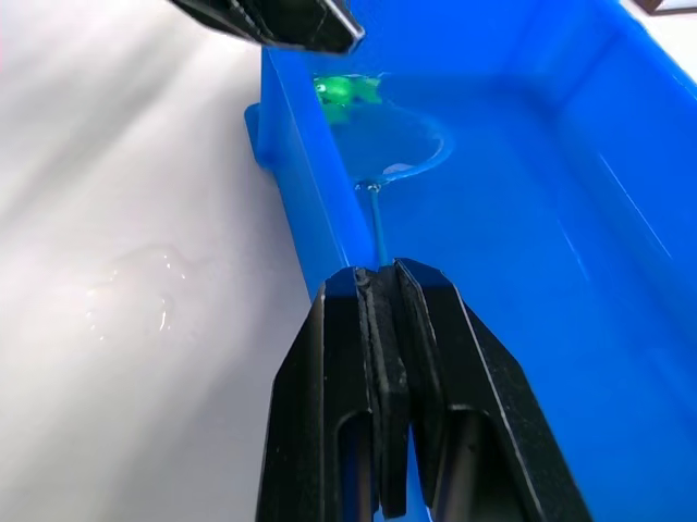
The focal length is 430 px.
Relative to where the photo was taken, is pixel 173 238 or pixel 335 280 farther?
pixel 173 238

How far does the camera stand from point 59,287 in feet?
0.587

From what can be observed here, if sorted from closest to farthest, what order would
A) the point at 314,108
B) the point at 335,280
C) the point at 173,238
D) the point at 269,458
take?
1. the point at 269,458
2. the point at 335,280
3. the point at 314,108
4. the point at 173,238

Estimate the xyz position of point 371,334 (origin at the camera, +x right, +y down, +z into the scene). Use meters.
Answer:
(0.004, 0.012, 0.068)

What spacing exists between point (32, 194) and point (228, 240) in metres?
0.094

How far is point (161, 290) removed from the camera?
187 mm

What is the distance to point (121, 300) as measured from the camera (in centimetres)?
18.1

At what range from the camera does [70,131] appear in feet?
0.729

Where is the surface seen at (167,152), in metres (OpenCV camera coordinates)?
(-0.096, -0.056, 0.226)

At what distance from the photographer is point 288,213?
0.213 metres

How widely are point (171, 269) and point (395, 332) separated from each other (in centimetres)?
15.1

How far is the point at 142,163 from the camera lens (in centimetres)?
22.0

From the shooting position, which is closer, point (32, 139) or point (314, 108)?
point (314, 108)

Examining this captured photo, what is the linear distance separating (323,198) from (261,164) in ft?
0.379

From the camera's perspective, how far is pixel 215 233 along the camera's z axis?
20.6 centimetres

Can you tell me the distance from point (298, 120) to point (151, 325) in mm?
106

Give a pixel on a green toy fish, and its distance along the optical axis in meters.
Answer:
(345, 89), 0.243 meters

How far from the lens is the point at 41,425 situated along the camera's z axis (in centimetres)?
15.2
